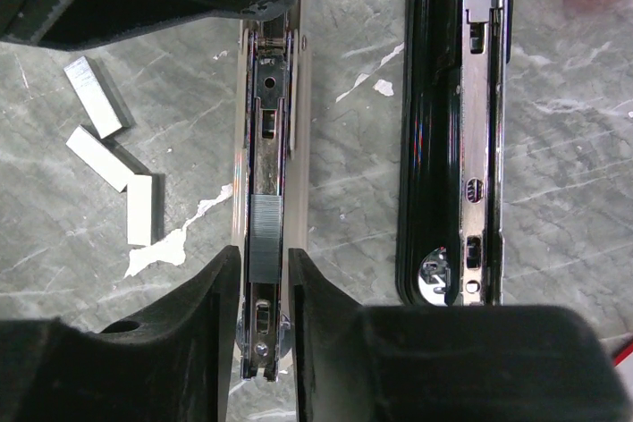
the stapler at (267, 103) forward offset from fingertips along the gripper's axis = 4.5 centimetres
